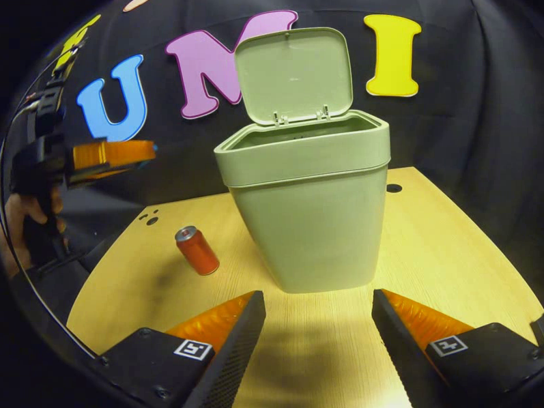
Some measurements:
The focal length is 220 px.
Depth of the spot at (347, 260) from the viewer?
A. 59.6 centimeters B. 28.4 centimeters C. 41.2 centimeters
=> B
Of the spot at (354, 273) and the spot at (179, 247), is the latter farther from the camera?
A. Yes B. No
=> A
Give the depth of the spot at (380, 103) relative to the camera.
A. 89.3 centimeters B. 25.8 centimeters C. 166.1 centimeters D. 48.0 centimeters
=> D
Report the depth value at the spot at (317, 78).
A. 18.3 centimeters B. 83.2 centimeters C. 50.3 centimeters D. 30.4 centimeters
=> D
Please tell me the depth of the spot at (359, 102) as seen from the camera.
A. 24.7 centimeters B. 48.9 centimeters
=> B
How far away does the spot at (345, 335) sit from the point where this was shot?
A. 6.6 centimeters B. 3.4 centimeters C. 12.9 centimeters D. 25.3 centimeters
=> D
